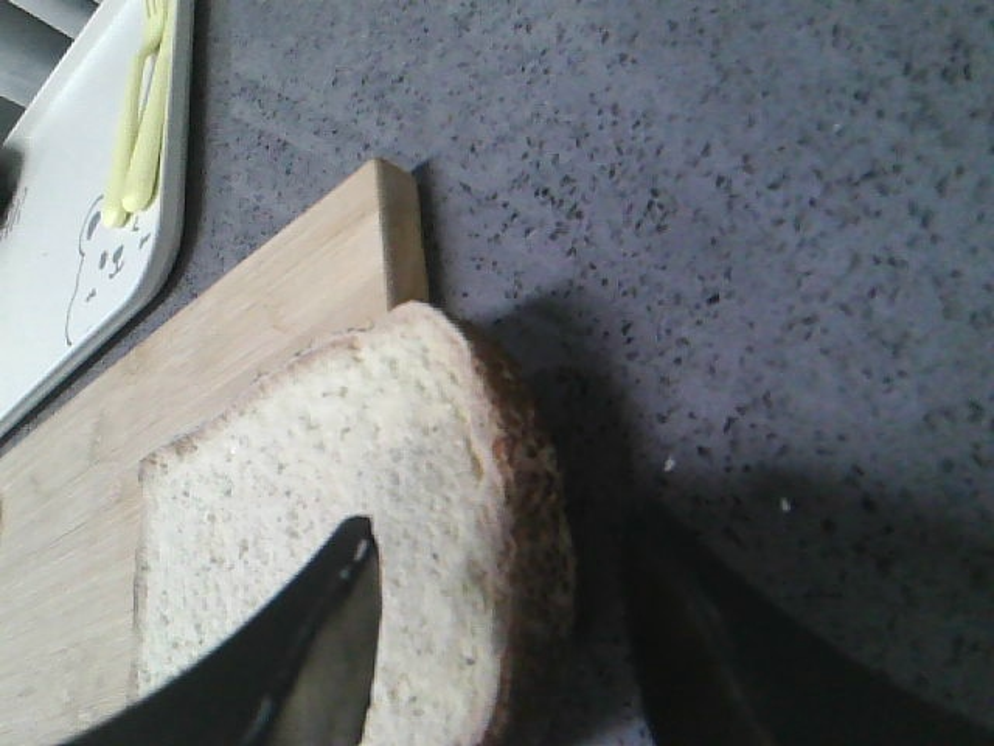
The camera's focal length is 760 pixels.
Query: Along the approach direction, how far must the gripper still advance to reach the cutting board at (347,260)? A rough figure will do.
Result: 12 centimetres
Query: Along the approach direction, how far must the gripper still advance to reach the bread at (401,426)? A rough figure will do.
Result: 5 centimetres
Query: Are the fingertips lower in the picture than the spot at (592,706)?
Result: no
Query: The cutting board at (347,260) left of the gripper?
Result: yes
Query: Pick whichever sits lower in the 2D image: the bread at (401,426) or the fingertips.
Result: the fingertips
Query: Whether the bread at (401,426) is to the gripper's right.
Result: no
